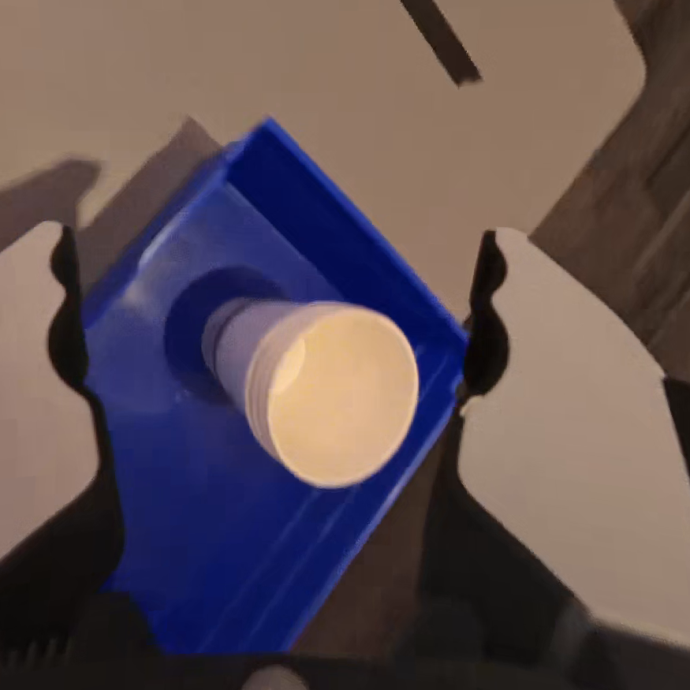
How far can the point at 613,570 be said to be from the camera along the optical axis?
7.0cm

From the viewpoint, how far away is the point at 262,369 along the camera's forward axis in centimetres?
31.2

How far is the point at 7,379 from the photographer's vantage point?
0.081m

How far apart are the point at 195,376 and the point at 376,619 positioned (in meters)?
1.333

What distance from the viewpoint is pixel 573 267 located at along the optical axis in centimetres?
169.4

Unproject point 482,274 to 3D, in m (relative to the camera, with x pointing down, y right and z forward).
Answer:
(-0.014, 0.024, 0.120)

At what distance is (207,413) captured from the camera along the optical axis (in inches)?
17.14

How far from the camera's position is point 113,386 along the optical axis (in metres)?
0.397

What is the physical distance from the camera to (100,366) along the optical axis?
0.389 meters

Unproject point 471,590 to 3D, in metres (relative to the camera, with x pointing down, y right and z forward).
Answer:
(0.027, 0.013, 0.077)

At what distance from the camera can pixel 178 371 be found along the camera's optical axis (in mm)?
417

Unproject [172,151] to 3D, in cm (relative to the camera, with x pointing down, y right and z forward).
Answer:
(-12.4, -11.2, 38.3)

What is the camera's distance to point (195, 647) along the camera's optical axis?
16.58 inches
